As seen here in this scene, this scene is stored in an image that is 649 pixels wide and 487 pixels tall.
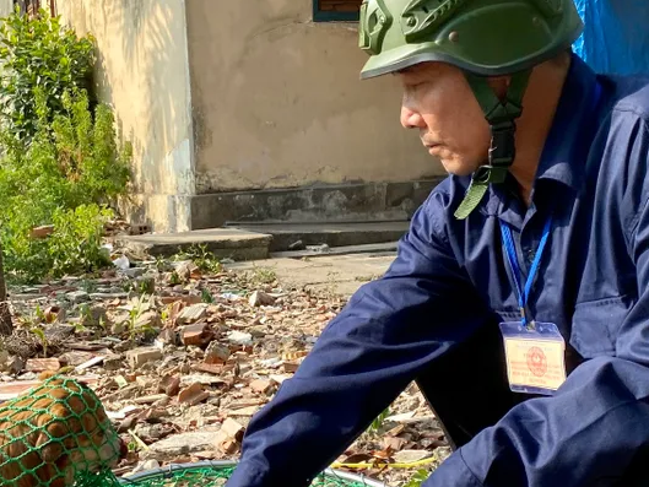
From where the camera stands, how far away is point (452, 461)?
161cm

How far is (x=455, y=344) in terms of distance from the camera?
216cm

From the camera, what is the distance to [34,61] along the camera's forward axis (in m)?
9.54

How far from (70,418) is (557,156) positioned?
124 centimetres

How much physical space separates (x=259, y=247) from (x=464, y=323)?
5464 millimetres

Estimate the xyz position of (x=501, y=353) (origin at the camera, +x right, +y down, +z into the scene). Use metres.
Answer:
(0.36, 0.23, 2.21)

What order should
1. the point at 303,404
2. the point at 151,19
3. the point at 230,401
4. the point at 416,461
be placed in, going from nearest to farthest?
the point at 303,404 < the point at 416,461 < the point at 230,401 < the point at 151,19

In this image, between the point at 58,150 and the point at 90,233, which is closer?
the point at 90,233

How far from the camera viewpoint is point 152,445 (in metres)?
3.69

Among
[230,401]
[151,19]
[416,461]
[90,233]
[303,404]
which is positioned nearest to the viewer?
[303,404]

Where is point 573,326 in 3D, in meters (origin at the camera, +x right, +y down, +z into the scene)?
(0.43, 0.15, 1.88)

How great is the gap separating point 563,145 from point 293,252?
604 cm

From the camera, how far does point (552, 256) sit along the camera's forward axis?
1906 millimetres

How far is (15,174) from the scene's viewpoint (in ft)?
27.3

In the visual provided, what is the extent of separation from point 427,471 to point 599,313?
1.57 meters

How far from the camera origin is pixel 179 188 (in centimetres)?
821

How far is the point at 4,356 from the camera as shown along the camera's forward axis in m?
4.75

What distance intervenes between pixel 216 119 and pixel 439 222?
20.0 feet

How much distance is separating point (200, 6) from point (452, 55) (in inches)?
254

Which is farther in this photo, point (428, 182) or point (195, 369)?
point (428, 182)

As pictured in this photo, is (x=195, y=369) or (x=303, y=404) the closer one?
(x=303, y=404)

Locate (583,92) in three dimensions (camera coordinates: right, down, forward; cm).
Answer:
(45, -26, 188)

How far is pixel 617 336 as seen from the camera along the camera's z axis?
1672 millimetres
